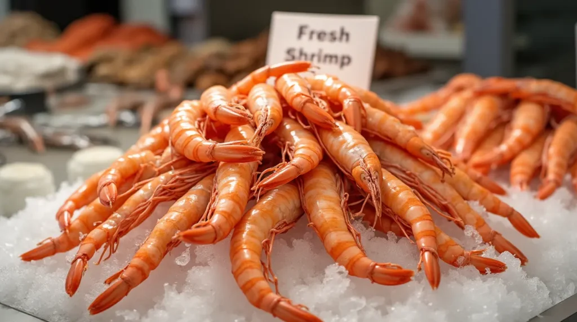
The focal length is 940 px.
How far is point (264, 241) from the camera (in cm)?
60.9
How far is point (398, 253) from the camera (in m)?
0.639
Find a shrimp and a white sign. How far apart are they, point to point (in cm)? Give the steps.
Shrimp: at (445, 194), depth ≈ 68.5 cm
White sign: at (327, 44), depth ≈ 84.5 cm
Gap across the image ≈ 15.2 cm
Depth gap = 84.5 - 68.5 = 16.0 cm
Total distance = √(gap across the image² + depth gap²) = √(15.2² + 16.0²) = 22.1 cm
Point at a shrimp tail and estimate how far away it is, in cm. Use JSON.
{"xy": [235, 152], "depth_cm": 61.5}
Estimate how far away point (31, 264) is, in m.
0.677
